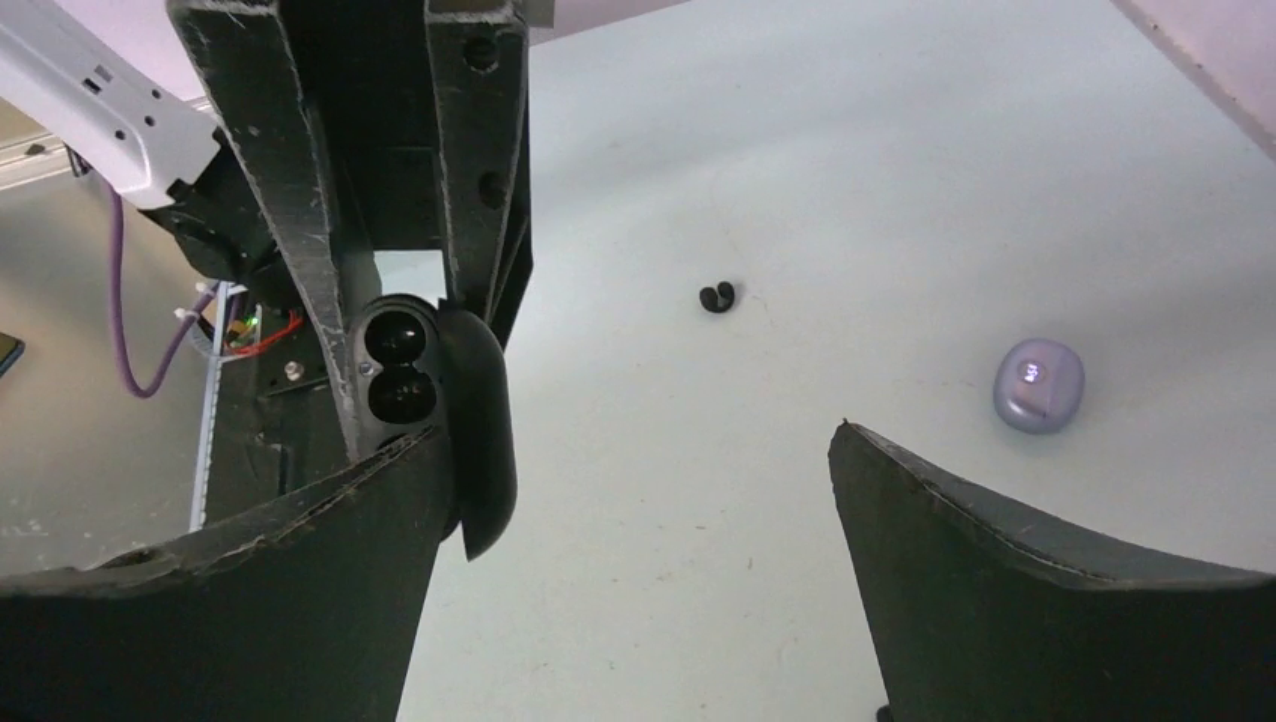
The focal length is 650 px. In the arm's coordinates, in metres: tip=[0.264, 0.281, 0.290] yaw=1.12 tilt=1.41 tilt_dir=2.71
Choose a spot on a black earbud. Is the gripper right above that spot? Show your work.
Black earbud: at (715, 297)
Going straight down, the gripper lands at: (697, 620)
Offset right in the picture ≈ 0.024 m
Offset up in the picture ≈ 0.224 m
Picture right, in the arm's axes = (cos(yaw), sin(yaw)) = (cos(1.12), sin(1.12)) = (0.436, 0.900)
Picture up, in the arm's axes = (-sin(yaw), cos(yaw)) = (-0.900, 0.436)
Move = offset right × picture right + offset up × picture up = 0.024 × (0.436, 0.900) + 0.224 × (-0.900, 0.436) = (-0.191, 0.119) m
New position = tip + move = (0.264, 0.281) + (-0.191, 0.119) = (0.073, 0.400) m
Length of the move = √((-0.191)² + 0.119²) = 0.225 m
Lined up (within 0.02 m)? 0.225 ≥ 0.02, so no
